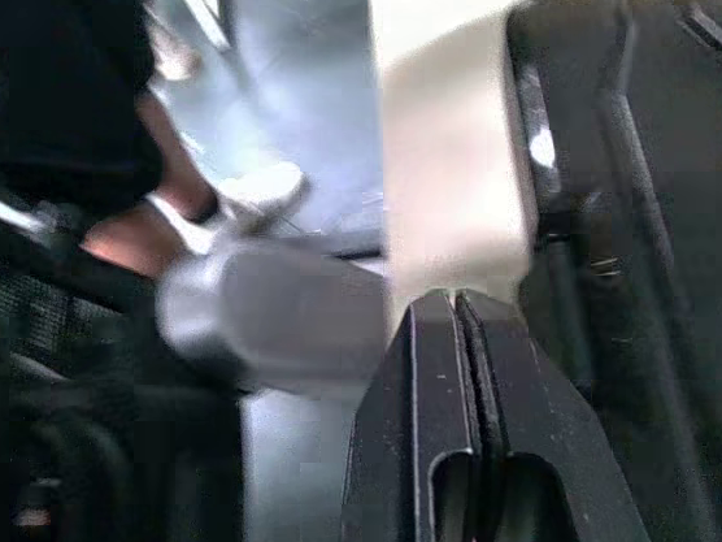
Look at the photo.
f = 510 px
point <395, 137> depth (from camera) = 18.2 centimeters
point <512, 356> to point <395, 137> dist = 12.8 centimeters
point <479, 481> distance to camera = 6.0 centimeters
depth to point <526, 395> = 6.4 centimeters
